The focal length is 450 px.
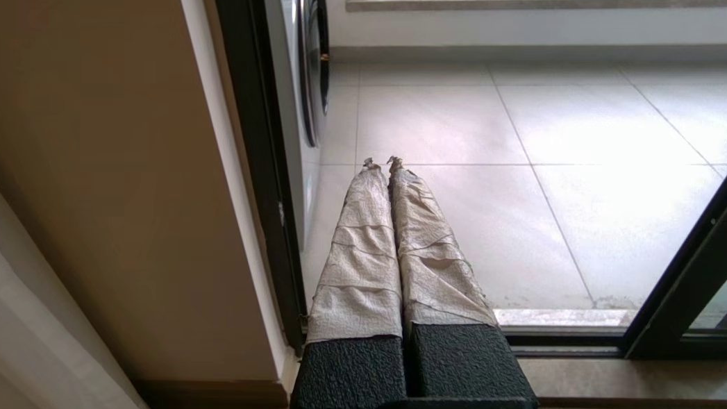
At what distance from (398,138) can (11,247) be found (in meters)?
1.51

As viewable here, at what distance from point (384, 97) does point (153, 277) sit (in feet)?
5.26

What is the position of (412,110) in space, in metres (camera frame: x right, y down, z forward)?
(0.229, -0.447, 2.170)

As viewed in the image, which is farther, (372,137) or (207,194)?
(372,137)

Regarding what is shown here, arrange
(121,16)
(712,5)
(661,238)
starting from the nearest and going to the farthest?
(121,16) → (661,238) → (712,5)

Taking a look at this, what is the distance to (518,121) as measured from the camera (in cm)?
207.8

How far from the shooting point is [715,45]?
8.083ft

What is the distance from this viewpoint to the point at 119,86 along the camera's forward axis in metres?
0.58

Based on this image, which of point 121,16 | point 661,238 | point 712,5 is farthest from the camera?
point 712,5

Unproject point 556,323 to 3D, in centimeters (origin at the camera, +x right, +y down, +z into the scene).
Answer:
(53.0, 32.7, 126.1)

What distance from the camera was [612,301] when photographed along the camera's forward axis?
1.37 m

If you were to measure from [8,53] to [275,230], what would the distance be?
19.54 inches

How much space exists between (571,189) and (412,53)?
1.24 m

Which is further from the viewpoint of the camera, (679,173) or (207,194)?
(679,173)

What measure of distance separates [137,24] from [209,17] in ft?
0.33

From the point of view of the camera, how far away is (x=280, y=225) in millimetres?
874

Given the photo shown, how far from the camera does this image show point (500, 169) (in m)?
1.86

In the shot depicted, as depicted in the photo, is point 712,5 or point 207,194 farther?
point 712,5

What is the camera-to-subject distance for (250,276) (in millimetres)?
834

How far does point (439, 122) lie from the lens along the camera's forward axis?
209.5cm

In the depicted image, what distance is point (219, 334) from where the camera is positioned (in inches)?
39.79

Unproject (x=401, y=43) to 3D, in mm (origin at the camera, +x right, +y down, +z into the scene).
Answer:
(211, -902, 2546)

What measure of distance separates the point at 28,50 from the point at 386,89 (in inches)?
73.21
